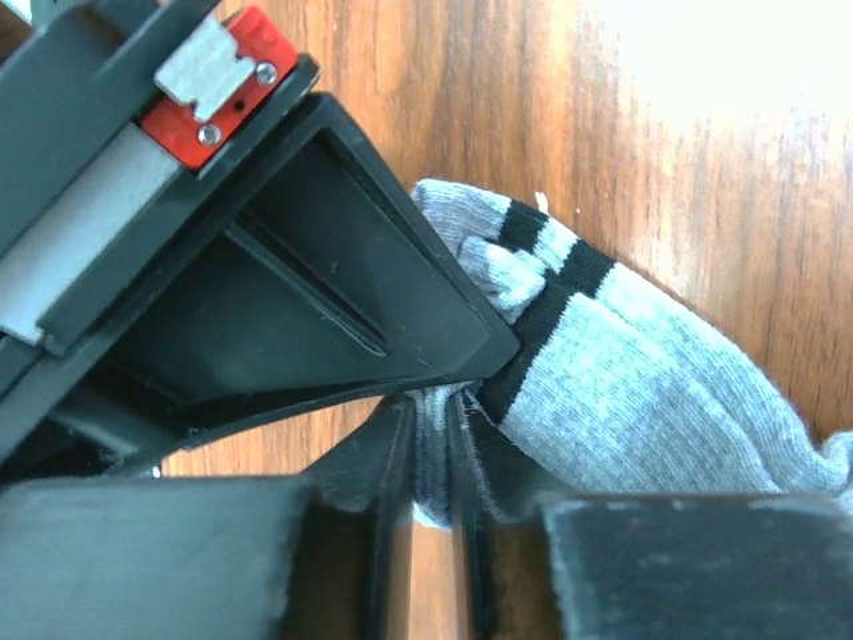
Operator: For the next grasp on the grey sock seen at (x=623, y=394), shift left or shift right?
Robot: right
